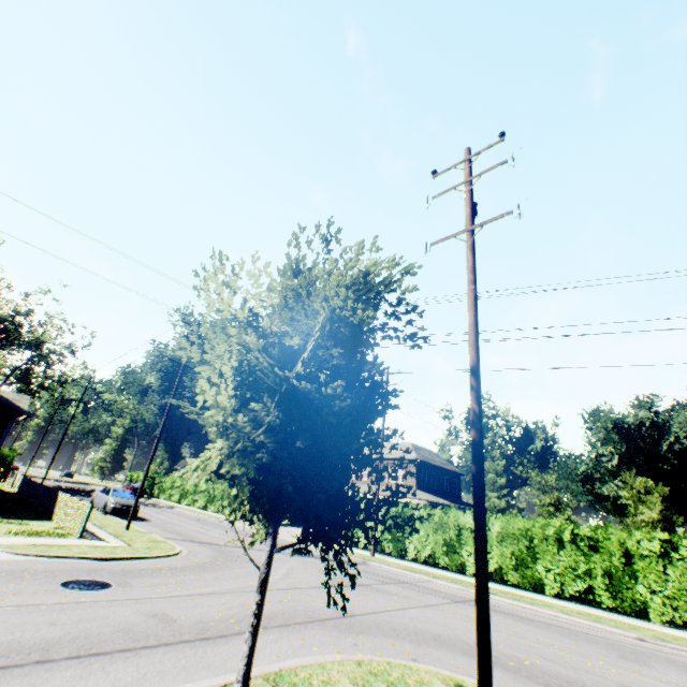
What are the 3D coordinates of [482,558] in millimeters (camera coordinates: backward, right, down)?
(-5523, 2235, 3461)

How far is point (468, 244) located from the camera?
8273mm

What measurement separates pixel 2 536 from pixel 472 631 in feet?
51.6

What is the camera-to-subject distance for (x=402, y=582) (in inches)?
569

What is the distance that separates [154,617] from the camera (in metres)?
7.18

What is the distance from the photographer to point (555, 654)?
840 cm

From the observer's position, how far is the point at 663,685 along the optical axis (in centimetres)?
745

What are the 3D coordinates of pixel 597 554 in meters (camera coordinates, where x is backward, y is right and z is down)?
(-14.93, 11.03, 9.17)

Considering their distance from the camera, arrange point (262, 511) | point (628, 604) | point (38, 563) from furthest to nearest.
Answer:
point (628, 604) > point (38, 563) > point (262, 511)

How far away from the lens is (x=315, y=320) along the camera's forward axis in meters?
4.86

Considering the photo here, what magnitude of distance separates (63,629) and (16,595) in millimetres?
2309

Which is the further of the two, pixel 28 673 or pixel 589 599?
pixel 589 599

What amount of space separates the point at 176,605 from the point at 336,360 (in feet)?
24.9

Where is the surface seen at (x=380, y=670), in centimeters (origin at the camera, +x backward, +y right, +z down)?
(-604, 65, 575)

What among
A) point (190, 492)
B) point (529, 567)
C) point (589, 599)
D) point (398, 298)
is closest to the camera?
point (398, 298)

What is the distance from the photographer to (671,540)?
1353 centimetres

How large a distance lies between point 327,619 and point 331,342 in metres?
7.82

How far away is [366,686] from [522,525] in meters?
14.8

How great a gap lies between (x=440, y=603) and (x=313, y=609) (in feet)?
17.0

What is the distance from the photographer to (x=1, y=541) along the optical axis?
1126 cm

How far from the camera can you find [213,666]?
563 centimetres

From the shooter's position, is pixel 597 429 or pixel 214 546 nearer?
pixel 214 546

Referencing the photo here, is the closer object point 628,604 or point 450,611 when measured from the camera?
point 450,611
